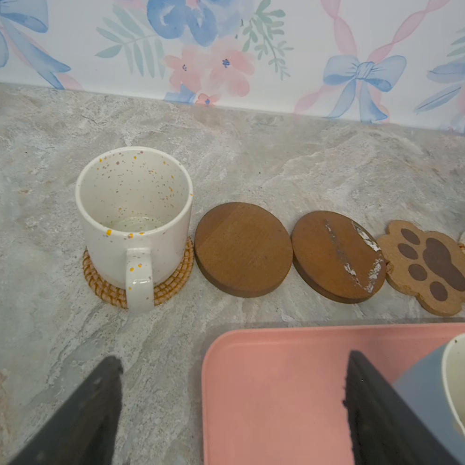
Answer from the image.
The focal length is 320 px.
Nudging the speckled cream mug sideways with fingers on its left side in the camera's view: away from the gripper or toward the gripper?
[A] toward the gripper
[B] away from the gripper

A

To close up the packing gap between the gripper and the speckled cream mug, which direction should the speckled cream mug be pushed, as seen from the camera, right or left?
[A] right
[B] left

A

